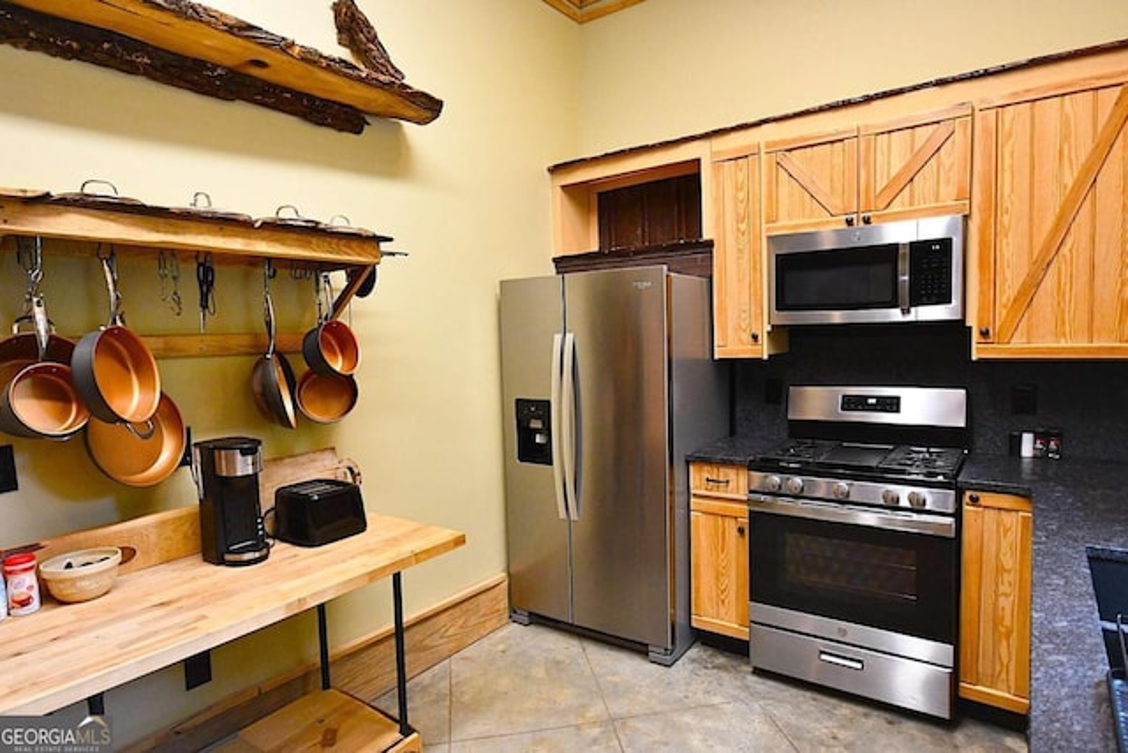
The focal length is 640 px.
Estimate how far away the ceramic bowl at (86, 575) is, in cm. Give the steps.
Edge pixels: (39, 574), (122, 559)
Actual span ≈ 21.0 cm
Span in the image = √((122 - 39)² + (574 - 559)²) = 84 px
Distance = focal length × actual span / span in the image = 640 × 21.0 / 84 = 160.0 cm
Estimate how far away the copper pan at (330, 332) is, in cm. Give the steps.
Edge pixels: (323, 273), (323, 375)
Actual span ≈ 36.1 cm
Span in the image = 375 - 273 = 102 px
Distance = focal length × actual span / span in the image = 640 × 36.1 / 102 = 226.5 cm
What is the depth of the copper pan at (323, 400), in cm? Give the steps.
Edge pixels: (296, 397), (358, 397)
Actual span ≈ 22.8 cm
Span in the image = 358 - 296 = 62 px
Distance = focal length × actual span / span in the image = 640 × 22.8 / 62 = 235.4 cm
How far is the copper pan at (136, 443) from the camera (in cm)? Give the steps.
Edge pixels: (91, 461), (187, 427)
Actual span ≈ 29.2 cm
Span in the image = √((187 - 91)² + (461 - 427)²) = 102 px
Distance = focal length × actual span / span in the image = 640 × 29.2 / 102 = 183.2 cm
